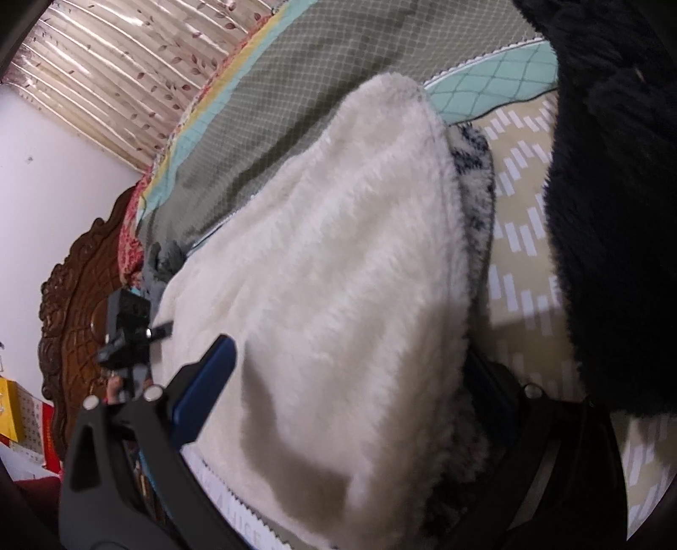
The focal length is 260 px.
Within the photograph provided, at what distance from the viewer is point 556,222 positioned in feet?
0.258

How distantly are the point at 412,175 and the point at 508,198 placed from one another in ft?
0.164

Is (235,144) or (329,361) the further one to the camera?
(235,144)

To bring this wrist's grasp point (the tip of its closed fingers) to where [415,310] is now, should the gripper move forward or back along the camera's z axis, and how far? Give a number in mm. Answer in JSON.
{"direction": "back", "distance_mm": 49}

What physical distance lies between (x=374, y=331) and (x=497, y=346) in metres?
0.050

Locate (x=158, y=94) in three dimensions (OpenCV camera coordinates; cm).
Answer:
(-92.9, -88.4, 83.2)

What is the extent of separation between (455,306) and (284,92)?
349 mm

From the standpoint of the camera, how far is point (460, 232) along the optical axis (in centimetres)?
8.7

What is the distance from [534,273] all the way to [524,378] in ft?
0.133

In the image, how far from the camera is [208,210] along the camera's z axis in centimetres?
45.0

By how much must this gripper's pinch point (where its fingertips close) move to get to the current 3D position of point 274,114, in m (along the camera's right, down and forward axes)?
(-0.097, -0.256, 0.181)

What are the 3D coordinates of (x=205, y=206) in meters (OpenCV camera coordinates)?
(-0.278, -0.129, 0.461)

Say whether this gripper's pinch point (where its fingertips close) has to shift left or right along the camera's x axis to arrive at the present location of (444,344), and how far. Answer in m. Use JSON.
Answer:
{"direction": "right", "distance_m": 0.031}

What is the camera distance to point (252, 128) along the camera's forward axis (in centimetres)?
33.9

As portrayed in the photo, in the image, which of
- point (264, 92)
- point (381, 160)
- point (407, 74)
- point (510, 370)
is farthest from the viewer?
point (264, 92)

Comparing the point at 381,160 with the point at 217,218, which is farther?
the point at 217,218

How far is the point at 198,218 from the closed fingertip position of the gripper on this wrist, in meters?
0.487

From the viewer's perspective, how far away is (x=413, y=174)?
0.315 ft

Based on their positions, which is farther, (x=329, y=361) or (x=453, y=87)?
(x=453, y=87)

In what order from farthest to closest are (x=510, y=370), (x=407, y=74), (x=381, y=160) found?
(x=407, y=74) > (x=381, y=160) > (x=510, y=370)

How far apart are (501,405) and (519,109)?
156 millimetres

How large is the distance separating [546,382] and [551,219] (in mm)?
65

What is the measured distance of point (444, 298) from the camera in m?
0.080

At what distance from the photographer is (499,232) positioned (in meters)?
0.099

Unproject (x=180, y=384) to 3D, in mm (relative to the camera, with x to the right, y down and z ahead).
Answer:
(-56, 39, 71)

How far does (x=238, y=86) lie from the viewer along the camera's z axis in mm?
330

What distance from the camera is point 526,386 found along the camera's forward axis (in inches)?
2.50
